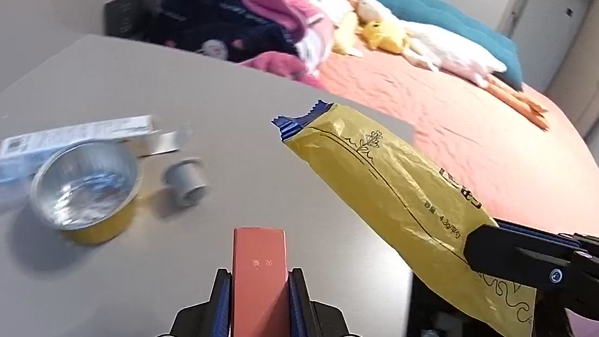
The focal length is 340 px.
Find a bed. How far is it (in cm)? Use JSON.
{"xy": [449, 121], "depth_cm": 98.0}
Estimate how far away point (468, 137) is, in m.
0.947
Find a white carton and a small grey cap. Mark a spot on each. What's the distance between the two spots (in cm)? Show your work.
White carton: pixel (80, 135), depth ≈ 24.2 cm
Small grey cap: pixel (183, 182), depth ≈ 23.3 cm
Offset across the image ≈ 10.2 cm
Depth offset = 24.2 - 23.3 = 0.9 cm
Straight-line distance = sqrt(offset across the image^2 + depth offset^2) = sqrt(10.2^2 + 0.9^2) = 10.2 cm
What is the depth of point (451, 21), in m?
1.395
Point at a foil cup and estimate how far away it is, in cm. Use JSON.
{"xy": [86, 192], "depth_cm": 23.8}
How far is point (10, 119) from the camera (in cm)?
28.1
